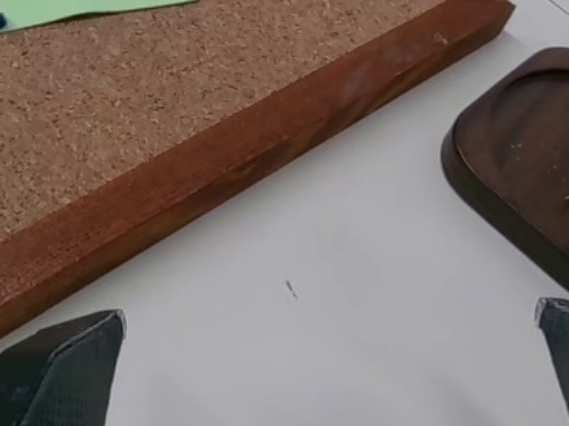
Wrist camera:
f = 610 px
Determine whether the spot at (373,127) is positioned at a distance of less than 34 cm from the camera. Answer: Yes.
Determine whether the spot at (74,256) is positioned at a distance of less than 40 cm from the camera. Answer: Yes.
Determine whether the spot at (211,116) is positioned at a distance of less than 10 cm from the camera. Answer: No.
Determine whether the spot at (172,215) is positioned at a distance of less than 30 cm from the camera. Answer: Yes.
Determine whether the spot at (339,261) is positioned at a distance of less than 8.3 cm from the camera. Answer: No.
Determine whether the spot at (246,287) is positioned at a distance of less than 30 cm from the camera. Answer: Yes.
